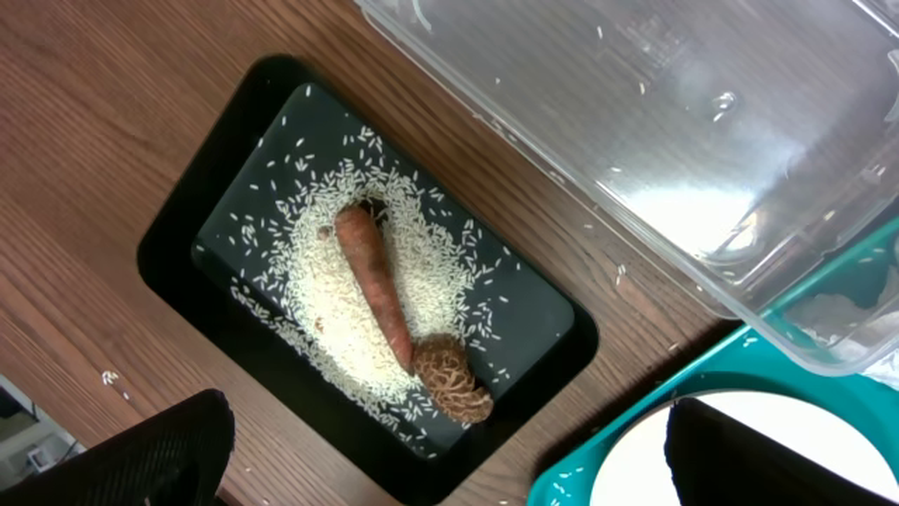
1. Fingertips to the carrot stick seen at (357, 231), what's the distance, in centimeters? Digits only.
21.5
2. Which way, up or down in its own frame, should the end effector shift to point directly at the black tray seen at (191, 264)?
down
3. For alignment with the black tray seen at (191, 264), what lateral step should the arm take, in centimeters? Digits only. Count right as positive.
-19.7
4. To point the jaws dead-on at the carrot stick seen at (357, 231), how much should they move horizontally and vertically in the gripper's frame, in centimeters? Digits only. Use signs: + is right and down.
(-6.0, 4.5)
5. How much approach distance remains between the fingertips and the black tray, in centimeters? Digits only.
23.6
